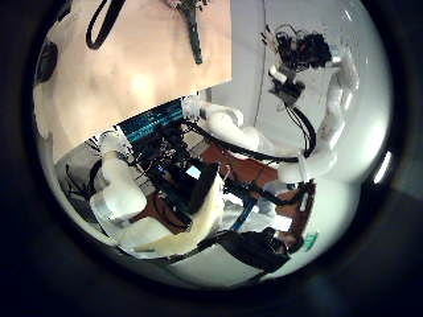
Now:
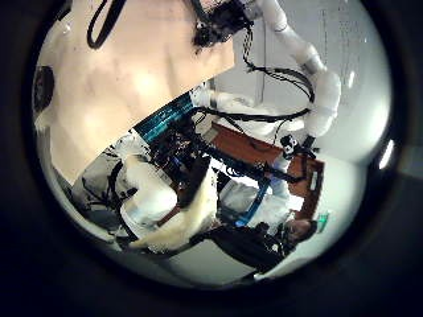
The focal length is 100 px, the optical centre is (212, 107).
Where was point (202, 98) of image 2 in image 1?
[193, 107]
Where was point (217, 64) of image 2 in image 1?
[214, 75]
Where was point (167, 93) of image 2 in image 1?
[159, 96]
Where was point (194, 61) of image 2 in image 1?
[192, 70]
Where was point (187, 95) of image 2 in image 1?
[178, 102]
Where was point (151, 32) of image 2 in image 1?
[153, 35]
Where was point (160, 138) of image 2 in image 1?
[145, 140]
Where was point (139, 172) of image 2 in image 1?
[114, 169]
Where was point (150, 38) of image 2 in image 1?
[150, 41]
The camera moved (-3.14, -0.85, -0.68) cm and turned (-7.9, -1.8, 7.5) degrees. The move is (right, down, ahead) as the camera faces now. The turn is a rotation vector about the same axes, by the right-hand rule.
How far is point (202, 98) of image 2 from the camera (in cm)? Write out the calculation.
Same point in image 1: (193, 107)
Lens distortion: small
Without the rotation = (193, 107) rotated by (7.9, 1.8, -7.5) degrees = (195, 95)
Shift in x = 195 - 202 = -7 px, too small to triangulate
Depth ≈ 53.8 cm
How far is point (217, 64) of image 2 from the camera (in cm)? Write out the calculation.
Same point in image 1: (214, 75)
Lens distortion: small
Without the rotation = (214, 75) rotated by (7.9, 1.8, -7.5) degrees = (212, 59)
Shift in x = 212 - 217 = -5 px, too small to triangulate
Depth ≈ 59.7 cm
